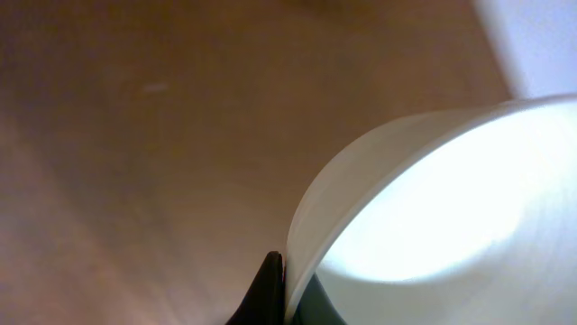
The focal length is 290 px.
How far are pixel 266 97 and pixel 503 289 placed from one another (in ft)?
0.69

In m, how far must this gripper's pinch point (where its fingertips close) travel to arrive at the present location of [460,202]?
0.08

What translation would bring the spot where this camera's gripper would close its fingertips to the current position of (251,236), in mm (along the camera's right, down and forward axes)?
(-34, 33, 171)

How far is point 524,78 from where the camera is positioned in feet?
0.98

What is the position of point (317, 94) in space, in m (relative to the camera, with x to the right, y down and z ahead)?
(0.026, -0.064, 0.273)

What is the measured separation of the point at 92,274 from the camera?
0.784 ft

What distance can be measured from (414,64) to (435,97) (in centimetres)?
4.1

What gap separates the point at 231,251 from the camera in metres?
0.26

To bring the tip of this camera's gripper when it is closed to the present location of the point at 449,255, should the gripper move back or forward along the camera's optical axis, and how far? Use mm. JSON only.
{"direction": "forward", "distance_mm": 40}

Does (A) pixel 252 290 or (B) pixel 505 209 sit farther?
(B) pixel 505 209

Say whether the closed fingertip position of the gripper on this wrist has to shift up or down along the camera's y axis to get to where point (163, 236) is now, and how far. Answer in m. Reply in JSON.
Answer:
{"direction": "down", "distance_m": 0.029}

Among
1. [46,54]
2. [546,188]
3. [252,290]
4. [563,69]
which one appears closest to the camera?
[252,290]

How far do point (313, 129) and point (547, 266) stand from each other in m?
0.19

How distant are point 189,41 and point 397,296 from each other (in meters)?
0.24

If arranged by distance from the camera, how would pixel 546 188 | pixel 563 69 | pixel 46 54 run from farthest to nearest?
pixel 563 69
pixel 46 54
pixel 546 188

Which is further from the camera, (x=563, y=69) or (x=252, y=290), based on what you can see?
(x=563, y=69)

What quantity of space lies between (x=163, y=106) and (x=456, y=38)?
0.30 metres

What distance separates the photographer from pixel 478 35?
0.31 m

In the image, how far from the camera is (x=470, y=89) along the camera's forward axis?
31.1 cm

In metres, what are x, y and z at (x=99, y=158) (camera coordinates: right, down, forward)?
(-0.154, -0.004, 0.235)

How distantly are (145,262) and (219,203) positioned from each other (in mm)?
79

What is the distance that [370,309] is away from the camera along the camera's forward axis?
0.13m

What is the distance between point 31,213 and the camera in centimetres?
22.7

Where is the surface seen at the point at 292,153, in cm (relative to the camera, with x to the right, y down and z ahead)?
(0.2, -0.9, 27.1)

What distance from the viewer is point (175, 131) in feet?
0.81

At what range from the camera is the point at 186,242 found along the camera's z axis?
25.4 centimetres

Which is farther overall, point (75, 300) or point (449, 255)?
point (75, 300)
